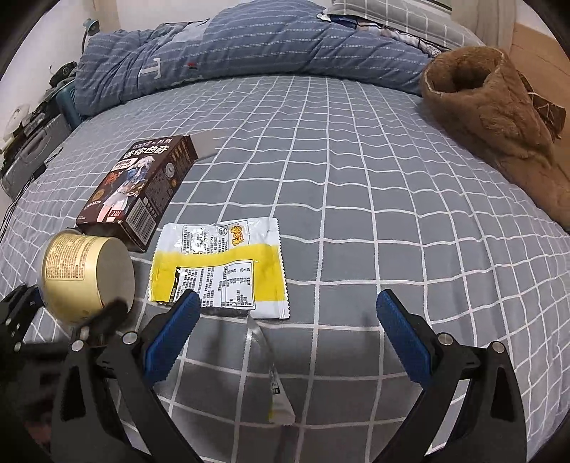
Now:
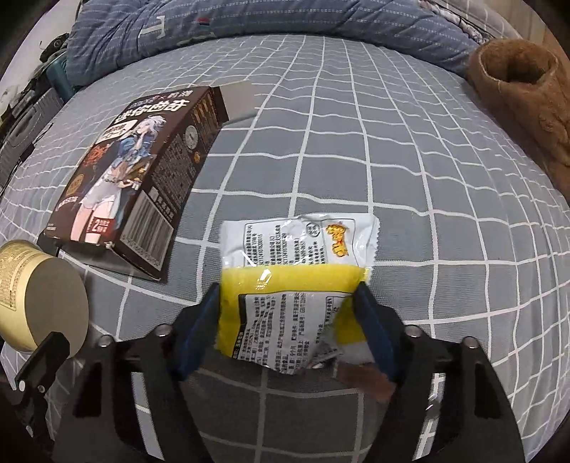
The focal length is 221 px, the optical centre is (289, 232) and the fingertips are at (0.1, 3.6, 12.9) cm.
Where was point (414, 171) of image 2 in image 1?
[319, 182]
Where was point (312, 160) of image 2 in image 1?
[243, 182]
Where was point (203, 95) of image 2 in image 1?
[178, 142]
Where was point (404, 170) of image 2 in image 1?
[310, 182]
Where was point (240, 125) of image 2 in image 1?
[205, 162]
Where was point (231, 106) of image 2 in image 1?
[199, 149]
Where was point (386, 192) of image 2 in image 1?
[289, 198]
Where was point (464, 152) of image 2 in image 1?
[383, 163]
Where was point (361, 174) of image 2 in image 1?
[274, 188]
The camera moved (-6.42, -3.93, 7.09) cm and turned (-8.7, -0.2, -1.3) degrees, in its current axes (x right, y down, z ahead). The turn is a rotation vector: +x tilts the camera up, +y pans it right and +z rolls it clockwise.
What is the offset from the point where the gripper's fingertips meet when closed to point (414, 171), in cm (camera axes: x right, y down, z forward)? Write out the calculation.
Same point in image 1: (319, 182)
Lens distortion: too large to triangulate
Estimated depth ≈ 15.0 cm
Right of the camera ≈ 9.9 cm
Down from the camera ≈ -4.9 cm
From the fingertips = (right, down, depth) − fingertips = (9.9, -4.9, 15.0) − (0.1, 3.6, 12.9) = (9.8, -8.5, 2.1) cm
Would the fingertips close on that exact spot? no
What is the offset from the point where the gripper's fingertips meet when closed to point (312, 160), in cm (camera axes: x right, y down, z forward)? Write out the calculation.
Same point in image 1: (243, 182)
Lens distortion: small
With the camera's turn undone = (243, 182) rotated by (8.7, 0.2, 1.3) degrees = (243, 144)
Parallax in x = 243 − 312 = -69 px
Pixels from centre = 243 − 289 = -46 px
Depth = (focal length × move right − pixels from centre × move ahead) ÷ parallax = (221 × (-6.42) − (-46) × 7.09) ÷ (-69) = (-1418.82 − (-326.14)) ÷ (-69) = -1092.68 ÷ (-69) = 15.8 cm
Right of the camera ≈ 1.7 cm
Down from the camera ≈ -5.4 cm
From the fingertips = (right, down, depth) − fingertips = (1.7, -5.4, 15.8) − (0.1, 3.6, 12.9) = (1.6, -9.0, 2.9) cm
Would the fingertips close on that exact spot? no
